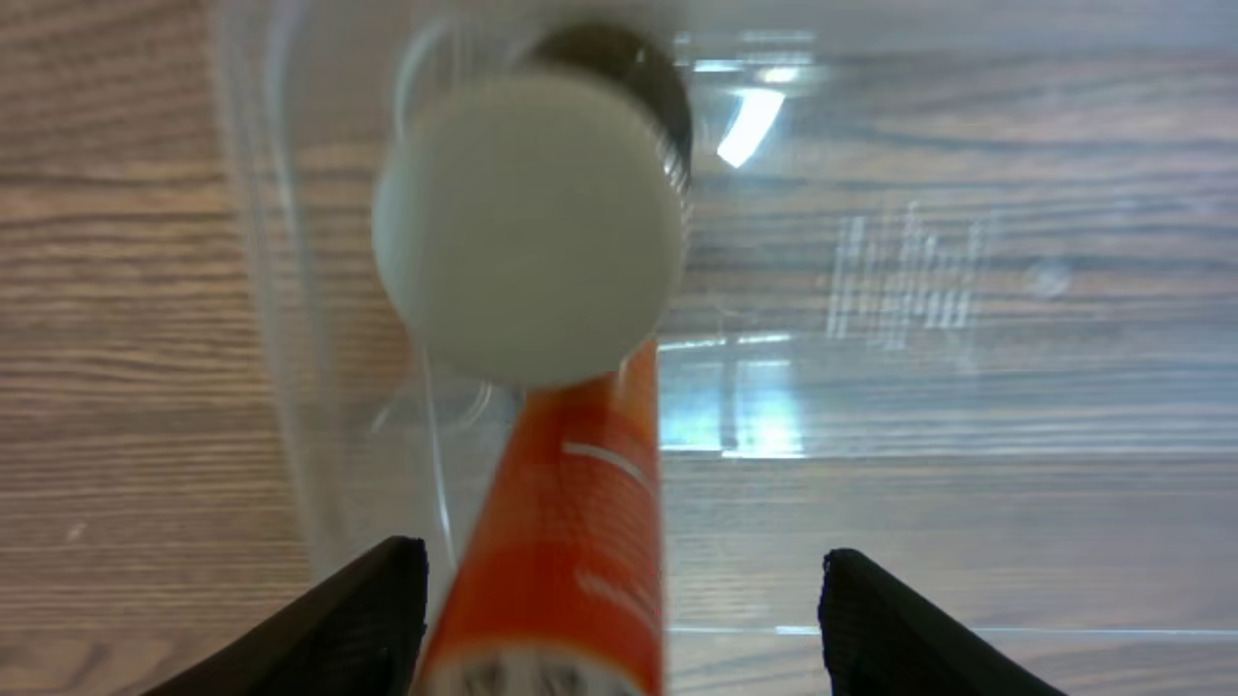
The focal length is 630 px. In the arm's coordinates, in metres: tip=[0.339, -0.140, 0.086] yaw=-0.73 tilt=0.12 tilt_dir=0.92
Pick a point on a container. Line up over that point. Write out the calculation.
Container: pixel (948, 335)
Where the gripper would land: (623, 359)
Gap right in the image ≈ 0.094 m
Gap up in the image ≈ 0.009 m
Image right, in the arm's axes = (cos(yaw), sin(yaw)) = (cos(-0.73), sin(-0.73)) = (0.745, -0.667)
Image up, in the arm's axes = (-sin(yaw), cos(yaw)) = (0.667, 0.745)
Move = gap right × image right + gap up × image up = 0.094 × (0.745, -0.667) + 0.009 × (0.667, 0.745) = (0.076, -0.056) m
New position = tip + move = (0.339, -0.140) + (0.076, -0.056) = (0.415, -0.196) m
Distance to move = √(0.076² + (-0.056)²) = 0.094 m
Lined up to begin with (within 0.02 m)? 0.094 ≥ 0.02, so no
